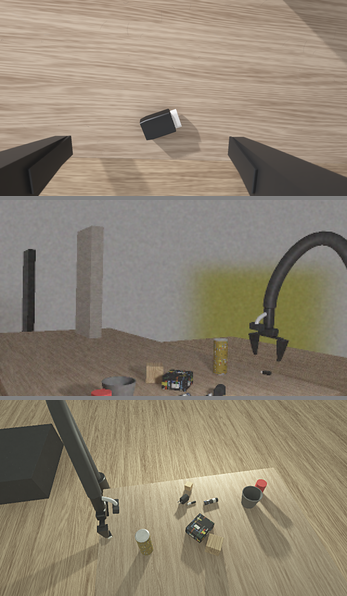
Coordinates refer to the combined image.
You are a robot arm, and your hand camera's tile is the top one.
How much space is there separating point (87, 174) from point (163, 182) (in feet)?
1.238

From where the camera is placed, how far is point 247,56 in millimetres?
178

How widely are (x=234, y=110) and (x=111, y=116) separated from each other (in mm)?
121

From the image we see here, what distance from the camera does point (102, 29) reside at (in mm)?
160

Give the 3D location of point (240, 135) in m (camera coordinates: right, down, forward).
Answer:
(0.070, 0.039, 0.200)

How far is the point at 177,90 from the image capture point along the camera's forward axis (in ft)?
0.591

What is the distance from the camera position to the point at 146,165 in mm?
947

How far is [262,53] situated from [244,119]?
67 mm

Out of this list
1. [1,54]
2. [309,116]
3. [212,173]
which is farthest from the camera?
[212,173]

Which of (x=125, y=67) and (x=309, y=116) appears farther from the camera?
(x=309, y=116)

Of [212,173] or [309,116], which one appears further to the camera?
[212,173]

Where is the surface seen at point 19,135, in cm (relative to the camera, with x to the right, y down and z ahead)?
(-14.4, 3.5, 17.7)

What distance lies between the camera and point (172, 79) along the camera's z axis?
0.177 metres

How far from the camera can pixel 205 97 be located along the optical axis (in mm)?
185

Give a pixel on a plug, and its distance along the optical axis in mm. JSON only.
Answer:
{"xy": [160, 124], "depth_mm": 174}

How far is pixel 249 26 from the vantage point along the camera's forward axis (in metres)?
0.171

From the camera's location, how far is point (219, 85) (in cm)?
18.3
